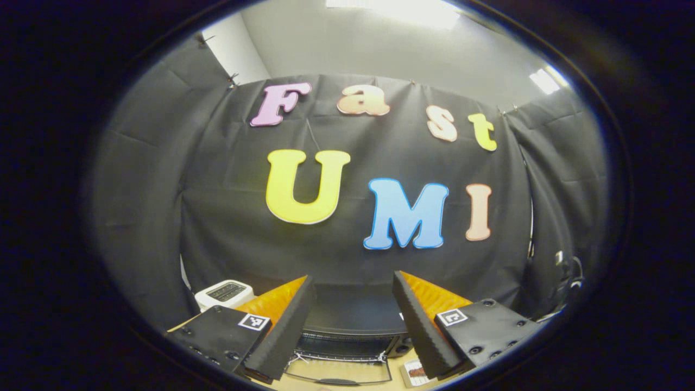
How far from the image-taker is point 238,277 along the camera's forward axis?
625mm

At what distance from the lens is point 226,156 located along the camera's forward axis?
0.669m

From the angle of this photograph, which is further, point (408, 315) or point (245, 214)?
point (245, 214)

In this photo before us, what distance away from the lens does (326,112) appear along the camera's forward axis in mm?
717

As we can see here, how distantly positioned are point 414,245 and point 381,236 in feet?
0.493

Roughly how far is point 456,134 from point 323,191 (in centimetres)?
74.9

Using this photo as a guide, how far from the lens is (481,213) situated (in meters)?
0.674

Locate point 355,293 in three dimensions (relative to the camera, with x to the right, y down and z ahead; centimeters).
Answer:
(2.9, 44.6, 62.8)

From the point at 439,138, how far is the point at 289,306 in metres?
0.888

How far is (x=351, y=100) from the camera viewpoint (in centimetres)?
72.4

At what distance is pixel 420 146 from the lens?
2.299 feet

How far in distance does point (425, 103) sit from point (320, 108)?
554mm

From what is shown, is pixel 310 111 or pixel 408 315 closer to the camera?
pixel 408 315

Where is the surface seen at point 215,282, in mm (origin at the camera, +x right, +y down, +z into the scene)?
(-712, 503, 612)

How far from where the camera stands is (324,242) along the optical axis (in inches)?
25.33

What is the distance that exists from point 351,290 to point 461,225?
0.585m

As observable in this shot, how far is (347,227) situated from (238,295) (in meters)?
0.502

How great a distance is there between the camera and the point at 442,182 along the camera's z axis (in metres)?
0.688

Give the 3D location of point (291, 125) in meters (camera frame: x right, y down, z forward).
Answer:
(-0.268, -0.393, 0.709)

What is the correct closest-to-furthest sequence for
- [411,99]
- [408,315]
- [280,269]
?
[408,315]
[280,269]
[411,99]

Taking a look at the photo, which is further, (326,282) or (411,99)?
(411,99)

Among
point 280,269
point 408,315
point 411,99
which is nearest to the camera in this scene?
point 408,315

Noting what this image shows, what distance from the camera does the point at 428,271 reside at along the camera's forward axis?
0.641 m
